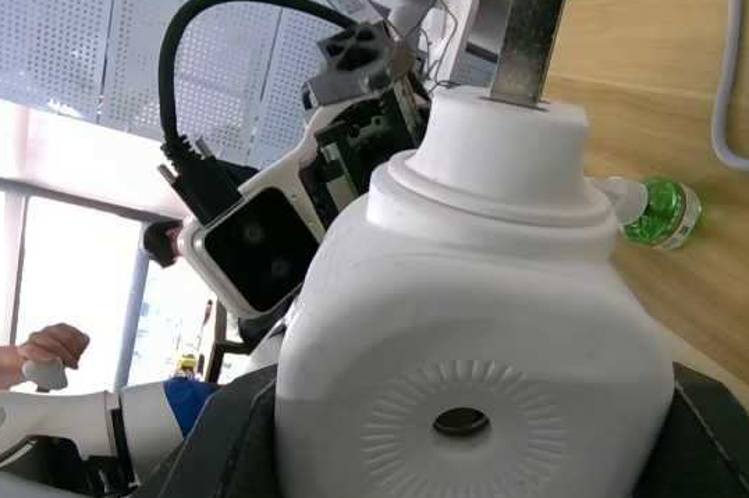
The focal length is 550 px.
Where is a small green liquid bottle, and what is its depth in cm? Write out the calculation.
Position in the image: (670, 219)
Endpoints: (650, 245), (679, 184)
Span in pixels = √((679 - 650)² + (245 - 184)²) = 68 px
Actual span ≈ 4.3 cm
Distance = focal length · actual span / span in pixels = 550 · 4.3 / 68 = 34.8 cm
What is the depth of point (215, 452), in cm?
6.9
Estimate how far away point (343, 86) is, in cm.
18.9
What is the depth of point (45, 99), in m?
1.203
